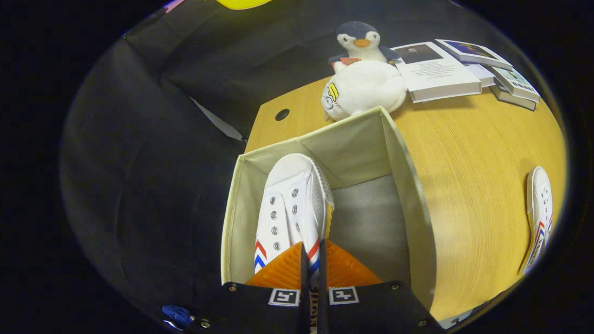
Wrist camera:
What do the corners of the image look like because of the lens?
They are black, as the wide fisheye view is surrounded by a dark rounded border.
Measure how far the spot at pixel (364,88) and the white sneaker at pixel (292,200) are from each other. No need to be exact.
About 27 cm.
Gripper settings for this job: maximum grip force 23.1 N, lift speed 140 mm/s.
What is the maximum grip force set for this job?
23.1 N
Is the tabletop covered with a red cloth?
No, it is bare wood.
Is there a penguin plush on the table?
Yes, a penguin plush sits near the back of the table.
